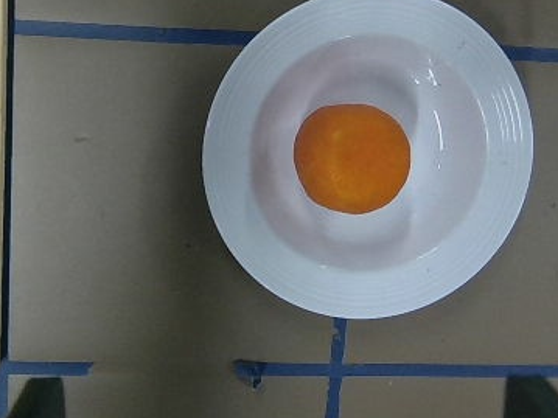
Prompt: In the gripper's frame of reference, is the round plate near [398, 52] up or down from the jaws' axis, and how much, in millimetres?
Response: up by 77 millimetres

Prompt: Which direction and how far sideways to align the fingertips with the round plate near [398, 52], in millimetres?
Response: right by 103 millimetres

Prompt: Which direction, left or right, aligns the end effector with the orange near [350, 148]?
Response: right

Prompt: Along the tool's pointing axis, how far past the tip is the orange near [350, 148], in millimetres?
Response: roughly 280 millimetres

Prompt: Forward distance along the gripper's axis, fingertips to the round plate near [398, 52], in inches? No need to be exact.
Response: roughly 13 inches

